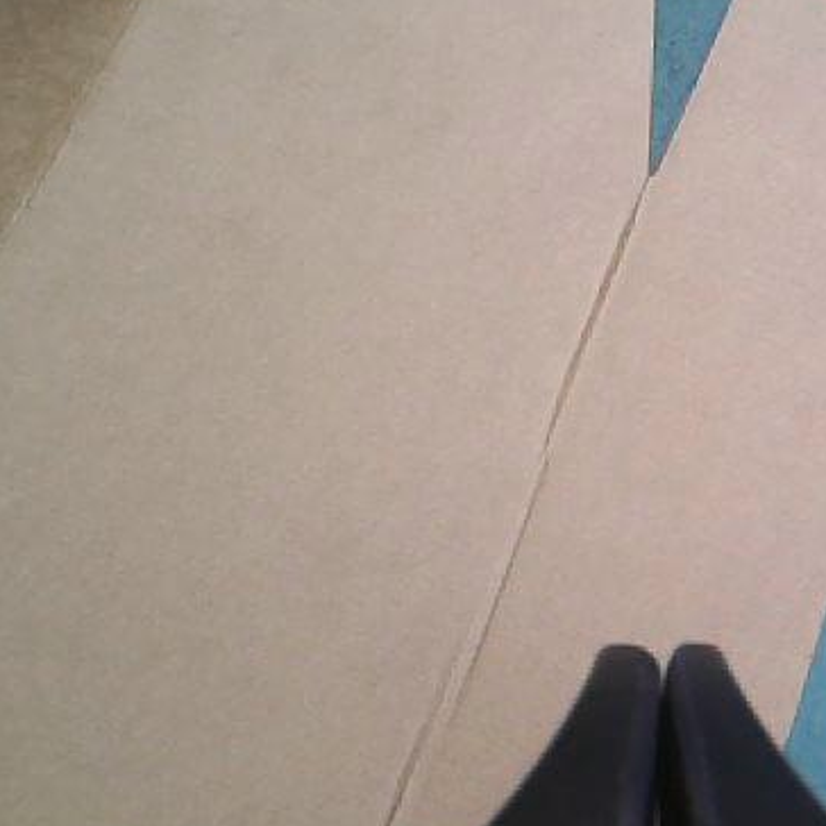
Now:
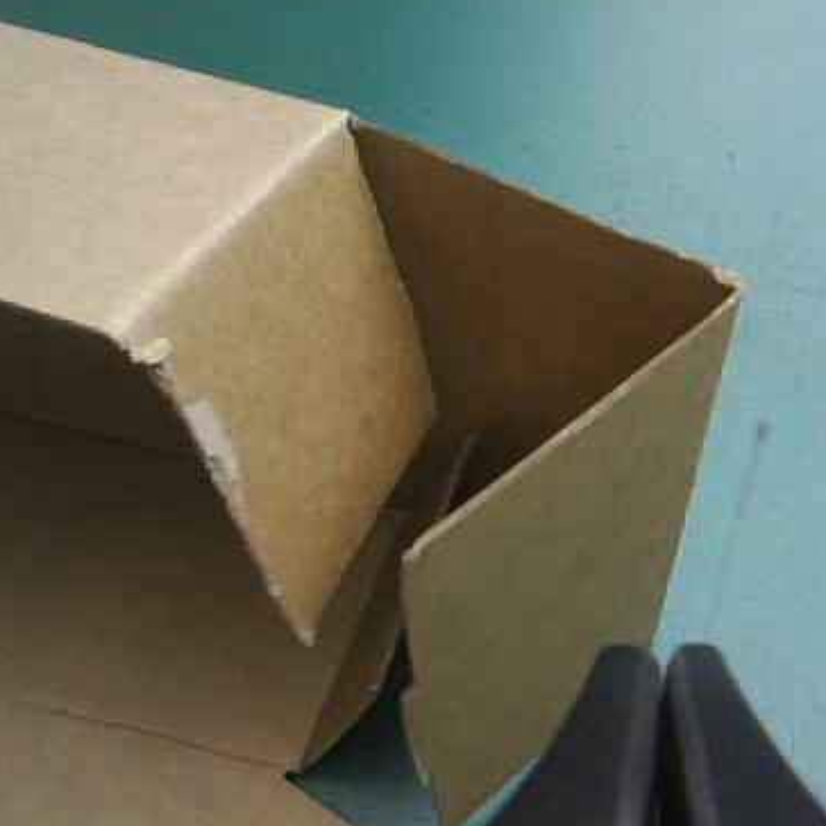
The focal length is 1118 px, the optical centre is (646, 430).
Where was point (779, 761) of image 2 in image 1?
on the gripper
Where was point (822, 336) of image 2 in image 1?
out of view
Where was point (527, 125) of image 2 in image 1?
out of view
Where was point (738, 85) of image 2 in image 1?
out of view
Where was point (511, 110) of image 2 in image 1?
out of view
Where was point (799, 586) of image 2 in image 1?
out of view
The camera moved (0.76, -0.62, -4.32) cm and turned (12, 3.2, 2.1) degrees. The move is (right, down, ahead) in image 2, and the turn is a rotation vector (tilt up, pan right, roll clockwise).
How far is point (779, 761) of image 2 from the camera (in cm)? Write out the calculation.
In image 1: it moves with the camera, so can't triangulate
Estimated depth: about 9.4 cm
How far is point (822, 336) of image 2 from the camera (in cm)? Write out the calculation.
In image 1: out of view, so can't triangulate
Estimated depth: about 47.1 cm
